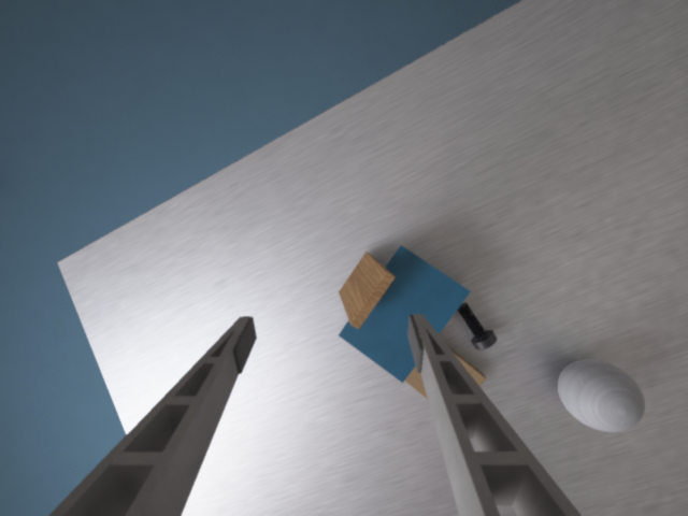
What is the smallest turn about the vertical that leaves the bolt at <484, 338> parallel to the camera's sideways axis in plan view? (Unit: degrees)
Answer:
57
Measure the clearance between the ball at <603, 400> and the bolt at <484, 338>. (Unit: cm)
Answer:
5.9
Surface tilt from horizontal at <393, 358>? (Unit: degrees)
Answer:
0
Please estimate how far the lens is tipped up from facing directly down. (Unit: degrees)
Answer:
10
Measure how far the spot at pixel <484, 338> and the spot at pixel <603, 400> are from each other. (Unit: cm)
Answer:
9.3
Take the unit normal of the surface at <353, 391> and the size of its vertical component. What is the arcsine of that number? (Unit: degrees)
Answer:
90
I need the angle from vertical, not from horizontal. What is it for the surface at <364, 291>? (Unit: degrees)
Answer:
22
